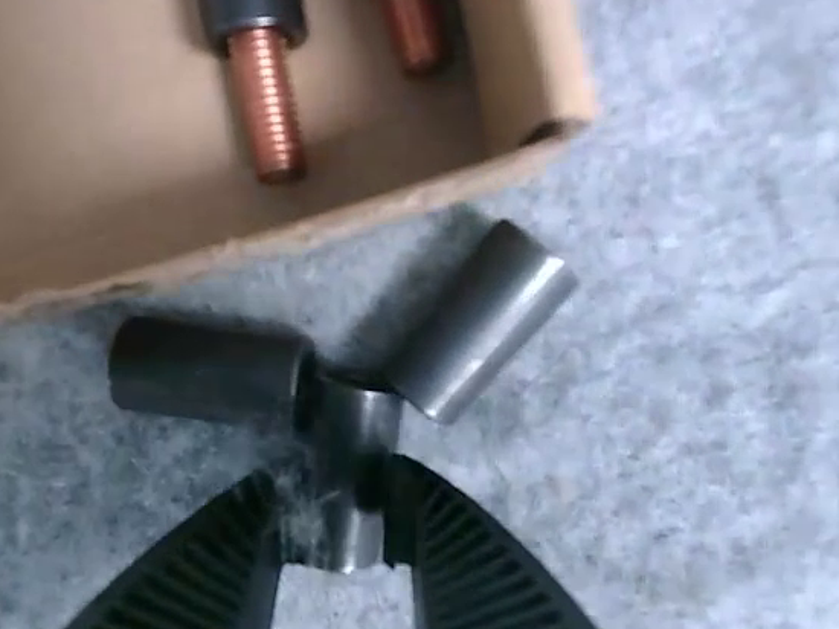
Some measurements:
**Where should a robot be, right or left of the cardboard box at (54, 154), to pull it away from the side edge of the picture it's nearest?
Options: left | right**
right

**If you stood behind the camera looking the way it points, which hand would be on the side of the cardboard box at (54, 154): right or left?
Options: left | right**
left

